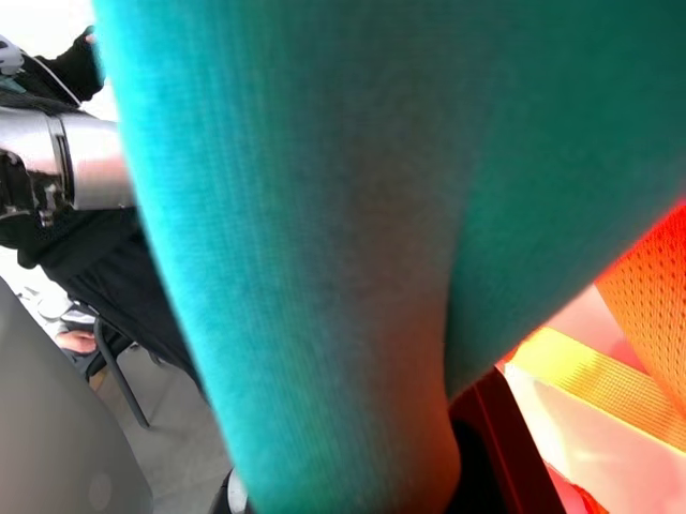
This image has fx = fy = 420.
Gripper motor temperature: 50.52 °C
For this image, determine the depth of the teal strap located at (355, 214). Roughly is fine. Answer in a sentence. It's roughly 49 mm from the lens.
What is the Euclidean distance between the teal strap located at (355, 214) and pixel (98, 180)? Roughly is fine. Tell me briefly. Looks like 313 mm.
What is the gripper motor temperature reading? 50.52 °C
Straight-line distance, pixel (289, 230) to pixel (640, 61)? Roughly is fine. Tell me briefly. Around 46 mm.
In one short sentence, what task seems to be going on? The gripper seems to be handling or moving close to a soft teal fabric item.
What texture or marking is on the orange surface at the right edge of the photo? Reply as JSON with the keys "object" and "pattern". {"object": "orange surface", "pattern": "rows of small dots"}
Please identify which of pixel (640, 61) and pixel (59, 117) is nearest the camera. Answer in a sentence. The closer one is pixel (640, 61).
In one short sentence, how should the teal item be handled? Grip it gently, since it looks like soft fabric that could bend or snag.
